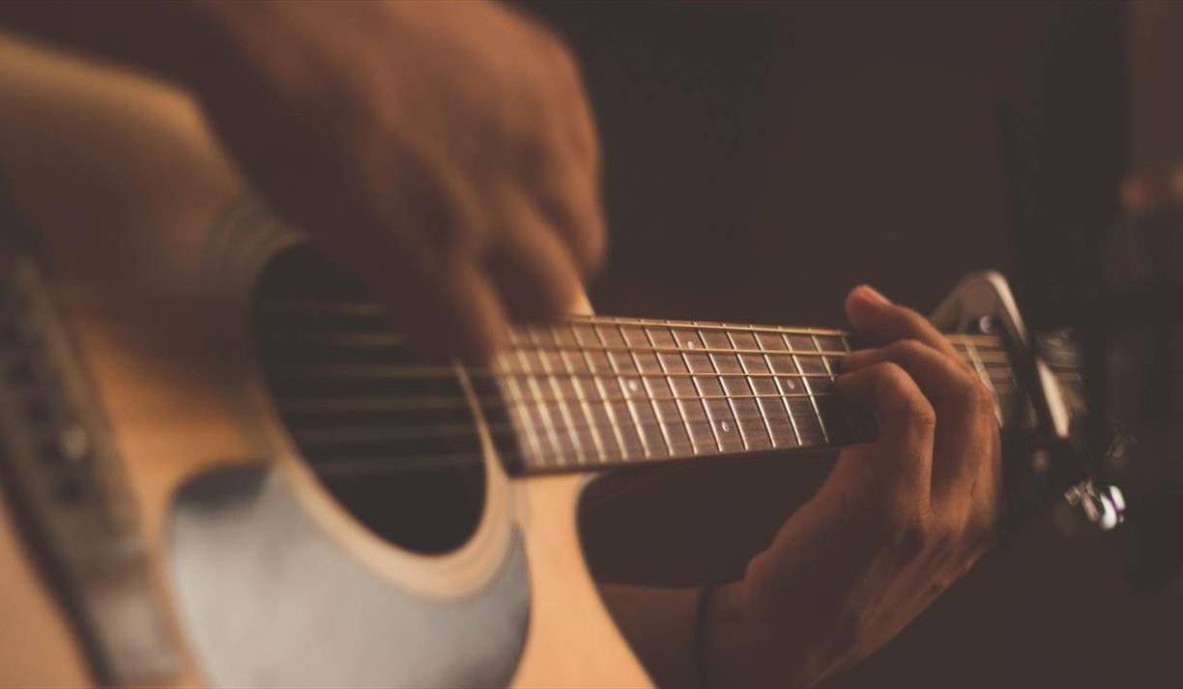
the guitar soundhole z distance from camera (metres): 0.366
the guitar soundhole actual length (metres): 0.098
